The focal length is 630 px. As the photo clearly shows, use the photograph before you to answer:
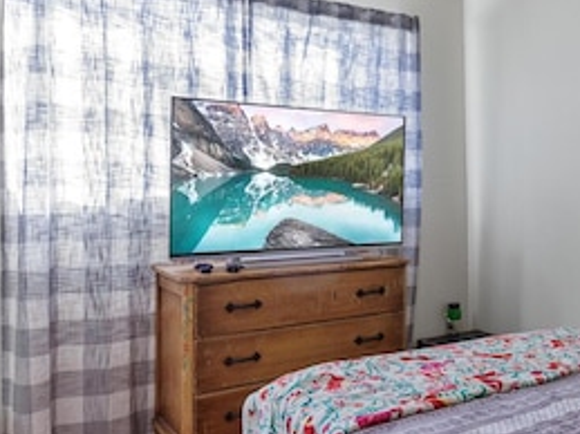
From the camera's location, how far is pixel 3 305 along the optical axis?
294cm

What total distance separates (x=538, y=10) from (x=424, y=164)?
1101mm

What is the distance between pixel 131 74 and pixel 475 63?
1997mm

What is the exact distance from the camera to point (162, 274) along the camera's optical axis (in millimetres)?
2970

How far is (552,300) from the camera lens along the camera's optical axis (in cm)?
322

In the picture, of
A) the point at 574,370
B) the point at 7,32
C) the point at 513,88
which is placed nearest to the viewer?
the point at 574,370

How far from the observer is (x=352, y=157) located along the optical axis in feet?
10.7

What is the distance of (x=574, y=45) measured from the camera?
3.04 meters

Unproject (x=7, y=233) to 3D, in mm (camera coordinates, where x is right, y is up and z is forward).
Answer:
(-1084, -65, 2880)

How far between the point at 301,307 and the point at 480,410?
1.34 m

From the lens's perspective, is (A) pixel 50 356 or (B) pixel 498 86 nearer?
(A) pixel 50 356

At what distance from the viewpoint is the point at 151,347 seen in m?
3.12

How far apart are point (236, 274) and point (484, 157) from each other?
178 cm

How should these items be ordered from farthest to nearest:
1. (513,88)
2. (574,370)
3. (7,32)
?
(513,88) → (7,32) → (574,370)

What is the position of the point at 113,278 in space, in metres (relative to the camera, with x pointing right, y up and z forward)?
(-0.73, -0.27, 3.02)

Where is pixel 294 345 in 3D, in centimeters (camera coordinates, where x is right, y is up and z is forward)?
(5, -58, 293)

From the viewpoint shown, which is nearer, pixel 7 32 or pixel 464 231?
pixel 7 32

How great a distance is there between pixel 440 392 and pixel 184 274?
4.42 feet

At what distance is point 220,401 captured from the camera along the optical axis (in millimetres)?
2796

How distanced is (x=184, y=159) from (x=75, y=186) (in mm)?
453

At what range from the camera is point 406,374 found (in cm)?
196

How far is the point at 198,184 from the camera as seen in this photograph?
2981mm

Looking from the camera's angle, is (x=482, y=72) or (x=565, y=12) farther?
(x=482, y=72)
